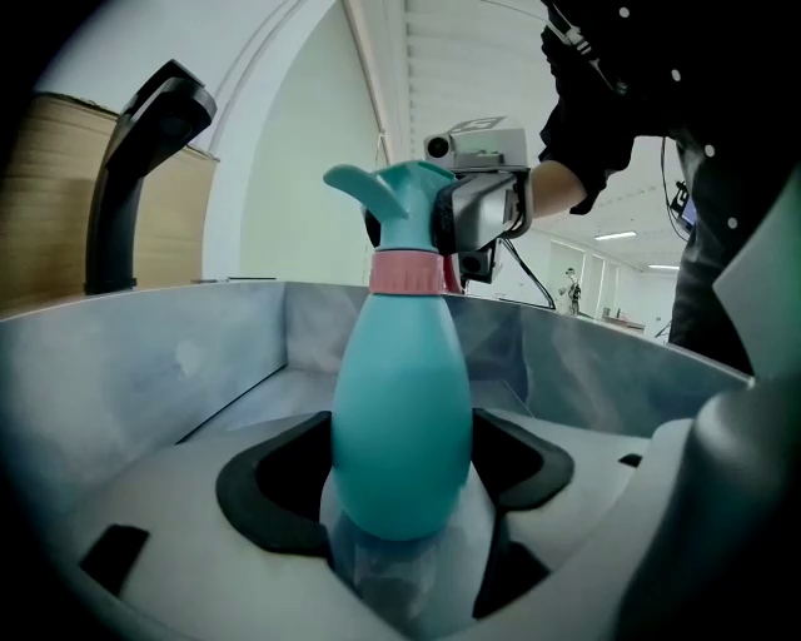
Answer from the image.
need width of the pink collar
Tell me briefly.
Around 2.1 centimetres, I'd say.
